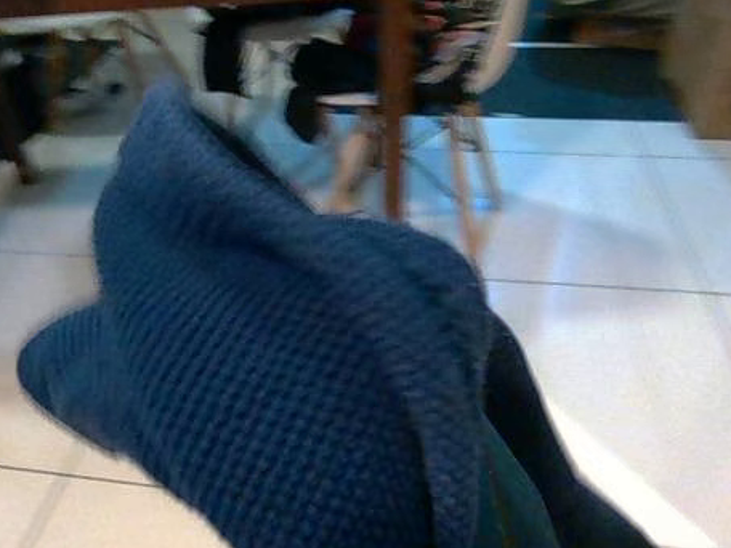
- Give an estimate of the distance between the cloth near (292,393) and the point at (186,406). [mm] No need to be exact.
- 10 mm
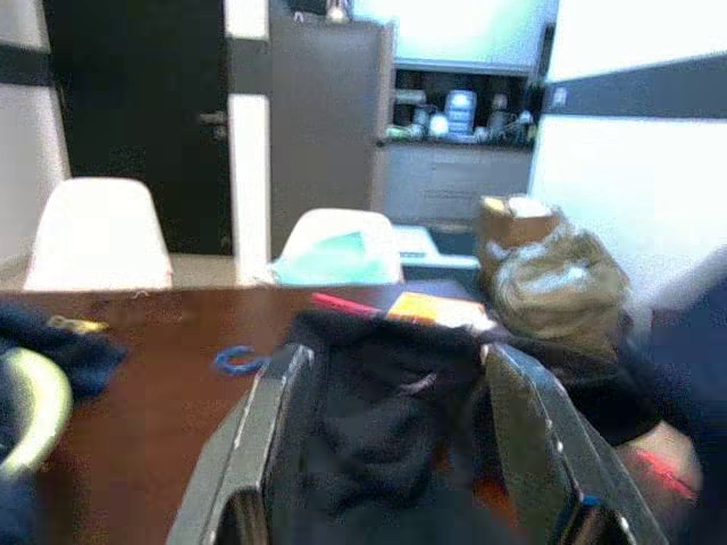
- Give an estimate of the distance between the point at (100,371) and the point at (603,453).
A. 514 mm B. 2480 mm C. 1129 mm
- A
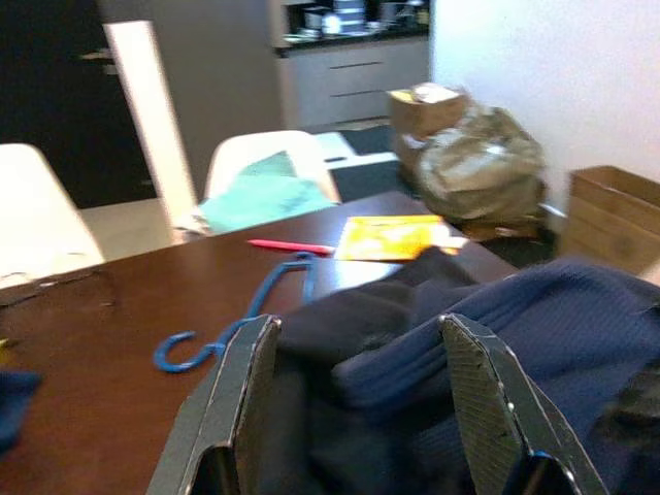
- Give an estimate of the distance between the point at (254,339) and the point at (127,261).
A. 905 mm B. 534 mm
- B
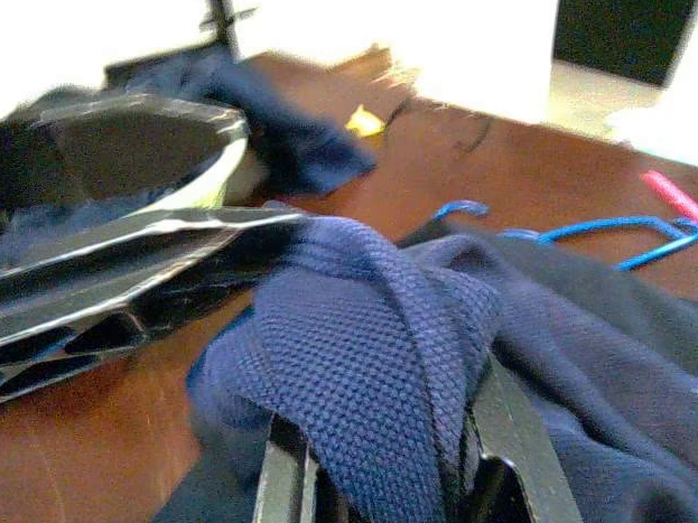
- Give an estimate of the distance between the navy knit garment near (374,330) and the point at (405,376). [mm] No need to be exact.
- 8 mm
